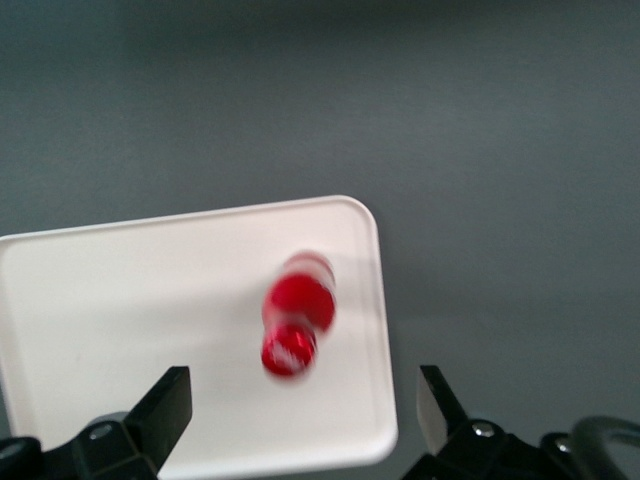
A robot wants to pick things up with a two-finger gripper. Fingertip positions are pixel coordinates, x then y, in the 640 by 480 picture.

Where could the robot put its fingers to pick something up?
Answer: [[250, 317], [336, 335]]

